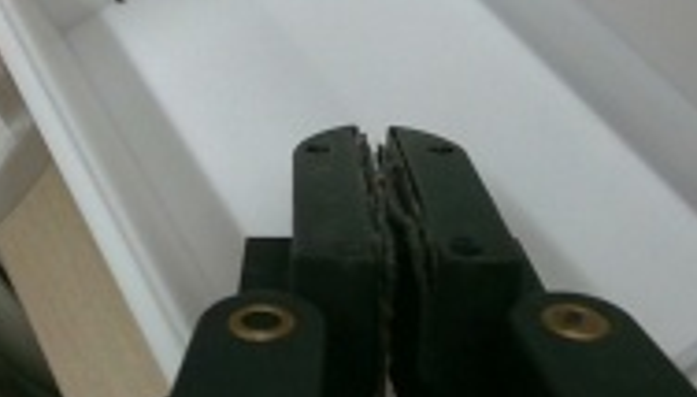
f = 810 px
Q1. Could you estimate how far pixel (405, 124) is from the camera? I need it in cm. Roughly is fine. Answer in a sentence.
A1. Measured from the camera, pixel (405, 124) is 11 centimetres away.

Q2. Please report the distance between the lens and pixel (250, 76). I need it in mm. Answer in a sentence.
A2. From where the picture was taken, pixel (250, 76) is about 131 millimetres away.

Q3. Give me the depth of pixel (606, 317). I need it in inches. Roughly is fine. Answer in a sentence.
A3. In this image, the depth of pixel (606, 317) is roughly 3 inches.

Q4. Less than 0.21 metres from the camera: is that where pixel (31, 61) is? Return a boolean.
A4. True

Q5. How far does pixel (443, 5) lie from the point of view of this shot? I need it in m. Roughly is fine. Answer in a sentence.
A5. The z-distance from the camera to pixel (443, 5) is 0.13 metres.

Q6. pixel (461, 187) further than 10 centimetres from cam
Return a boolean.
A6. False

